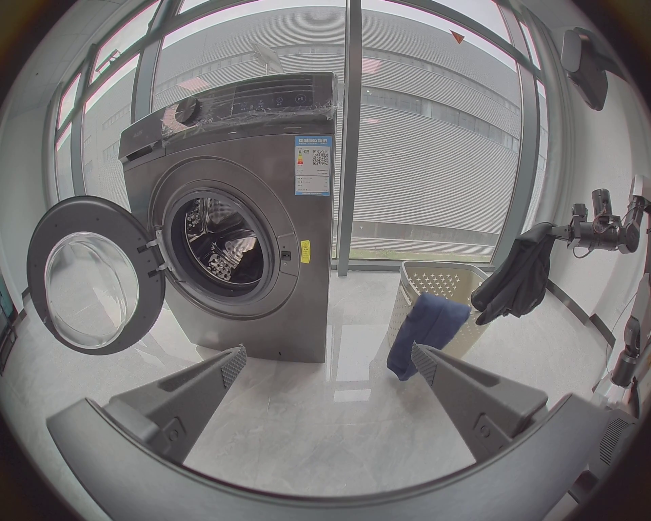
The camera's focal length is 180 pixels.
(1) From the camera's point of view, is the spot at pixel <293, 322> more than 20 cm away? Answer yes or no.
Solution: Yes
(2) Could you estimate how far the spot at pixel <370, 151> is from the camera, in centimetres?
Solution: I'd say 95.1 cm.
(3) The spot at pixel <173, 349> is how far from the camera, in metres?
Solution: Close to 0.581 m.
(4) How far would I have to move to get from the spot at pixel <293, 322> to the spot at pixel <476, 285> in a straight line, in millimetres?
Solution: roughly 734 mm
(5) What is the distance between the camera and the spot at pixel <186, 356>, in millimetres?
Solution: Depth: 573 mm.
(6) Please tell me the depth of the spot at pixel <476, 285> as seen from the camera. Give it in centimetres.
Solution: Depth: 59.0 cm.
